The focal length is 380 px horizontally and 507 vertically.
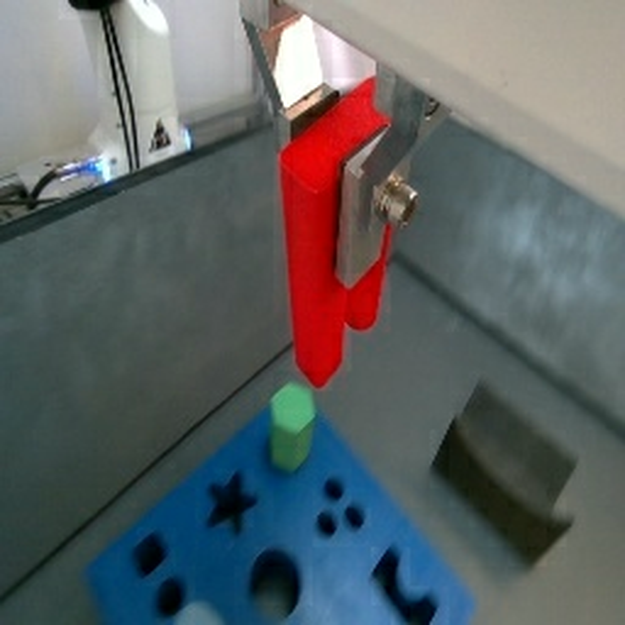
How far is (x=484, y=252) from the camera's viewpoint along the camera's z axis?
0.59 metres

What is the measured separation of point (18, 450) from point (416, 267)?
21.86 inches

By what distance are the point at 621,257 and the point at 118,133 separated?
0.71m

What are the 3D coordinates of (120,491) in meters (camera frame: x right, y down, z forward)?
(-0.186, 0.134, 0.383)

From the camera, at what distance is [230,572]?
30.9cm

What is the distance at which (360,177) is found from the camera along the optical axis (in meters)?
0.11

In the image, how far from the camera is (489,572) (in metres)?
0.38

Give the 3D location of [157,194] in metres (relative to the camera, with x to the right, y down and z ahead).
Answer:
(-0.163, -0.100, 0.420)

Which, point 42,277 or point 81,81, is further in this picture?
point 81,81

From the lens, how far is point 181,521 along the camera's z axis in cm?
32.8

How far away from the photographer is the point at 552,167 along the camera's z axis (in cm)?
6.4

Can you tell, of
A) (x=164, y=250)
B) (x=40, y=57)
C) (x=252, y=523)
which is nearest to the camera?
(x=252, y=523)

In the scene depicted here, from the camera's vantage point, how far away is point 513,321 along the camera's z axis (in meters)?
0.56

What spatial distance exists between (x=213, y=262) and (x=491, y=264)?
41.8cm

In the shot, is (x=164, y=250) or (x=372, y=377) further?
(x=372, y=377)

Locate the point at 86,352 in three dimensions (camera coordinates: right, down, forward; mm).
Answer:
(-213, 27, 369)

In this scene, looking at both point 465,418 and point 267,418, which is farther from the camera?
point 465,418

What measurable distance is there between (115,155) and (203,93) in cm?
44.2

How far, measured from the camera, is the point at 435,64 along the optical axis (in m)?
0.07

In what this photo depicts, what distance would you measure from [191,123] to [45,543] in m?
0.73

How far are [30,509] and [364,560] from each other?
0.973 feet

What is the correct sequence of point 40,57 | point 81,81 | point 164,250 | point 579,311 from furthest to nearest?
1. point 81,81
2. point 40,57
3. point 579,311
4. point 164,250

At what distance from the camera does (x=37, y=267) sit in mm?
348
